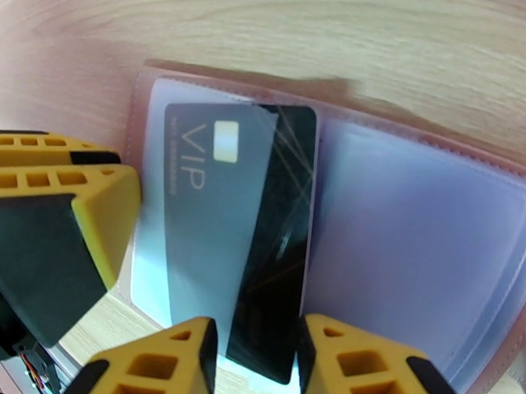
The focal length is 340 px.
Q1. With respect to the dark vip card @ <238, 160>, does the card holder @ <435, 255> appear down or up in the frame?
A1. down

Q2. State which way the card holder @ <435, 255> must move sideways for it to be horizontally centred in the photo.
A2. left

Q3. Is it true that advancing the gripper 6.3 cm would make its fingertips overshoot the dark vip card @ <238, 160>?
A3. Yes

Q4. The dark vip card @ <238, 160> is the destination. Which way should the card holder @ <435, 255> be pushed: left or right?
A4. left

